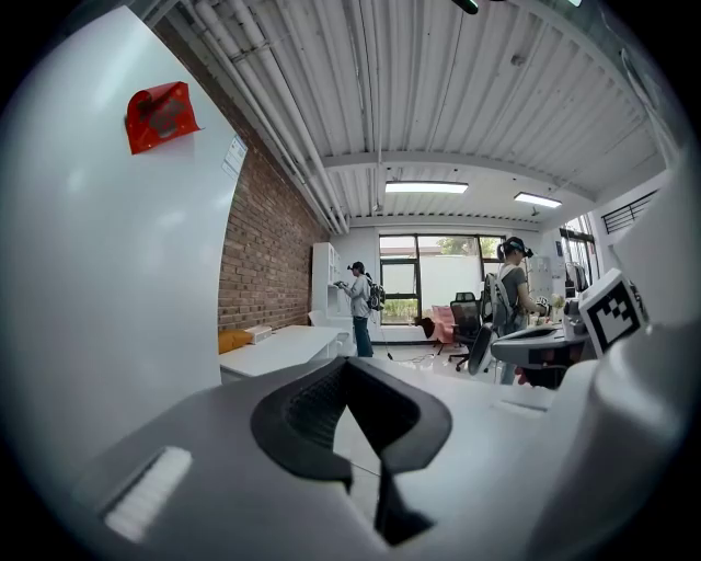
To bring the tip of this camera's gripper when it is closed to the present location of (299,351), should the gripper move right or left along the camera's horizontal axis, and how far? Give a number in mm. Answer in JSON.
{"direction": "left", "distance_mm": 307}

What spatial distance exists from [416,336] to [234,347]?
3588 mm

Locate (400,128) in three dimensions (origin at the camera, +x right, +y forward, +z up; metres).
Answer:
(0.626, 1.496, 1.775)

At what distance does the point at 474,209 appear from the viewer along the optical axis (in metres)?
3.214

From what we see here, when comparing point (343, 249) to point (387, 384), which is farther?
point (343, 249)

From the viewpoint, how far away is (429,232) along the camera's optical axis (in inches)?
153.88

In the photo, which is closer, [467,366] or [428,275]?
[467,366]

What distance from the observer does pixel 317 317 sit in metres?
2.094

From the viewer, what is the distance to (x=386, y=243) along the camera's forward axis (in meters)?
4.029

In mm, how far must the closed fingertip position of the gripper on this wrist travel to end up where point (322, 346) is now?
1101

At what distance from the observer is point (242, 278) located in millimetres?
1158

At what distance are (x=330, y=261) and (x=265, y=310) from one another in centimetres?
136.7

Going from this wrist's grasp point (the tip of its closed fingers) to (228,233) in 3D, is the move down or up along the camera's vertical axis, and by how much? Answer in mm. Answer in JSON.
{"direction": "up", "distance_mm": 377}

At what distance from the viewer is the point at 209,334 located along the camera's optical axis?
30.5cm

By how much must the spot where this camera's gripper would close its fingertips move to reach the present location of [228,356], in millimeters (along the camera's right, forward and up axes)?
(-661, 649, -369)

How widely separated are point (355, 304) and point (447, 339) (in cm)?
188.3

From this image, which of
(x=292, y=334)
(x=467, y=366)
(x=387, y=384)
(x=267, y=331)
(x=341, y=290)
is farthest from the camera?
(x=341, y=290)

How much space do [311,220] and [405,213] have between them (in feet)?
7.428

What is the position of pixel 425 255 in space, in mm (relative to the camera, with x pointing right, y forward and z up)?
(1970, 3913, 614)

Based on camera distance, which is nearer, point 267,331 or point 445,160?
point 267,331

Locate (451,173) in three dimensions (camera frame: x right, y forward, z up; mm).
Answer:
(1689, 2147, 1718)

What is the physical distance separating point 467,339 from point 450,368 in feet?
1.676

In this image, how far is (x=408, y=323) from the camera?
3796mm

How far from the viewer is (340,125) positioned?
1.478 metres

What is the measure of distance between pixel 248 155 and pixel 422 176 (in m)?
2.489

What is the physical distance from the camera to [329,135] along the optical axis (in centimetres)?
157.9

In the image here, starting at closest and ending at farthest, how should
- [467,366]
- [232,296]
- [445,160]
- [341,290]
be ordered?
1. [232,296]
2. [445,160]
3. [467,366]
4. [341,290]
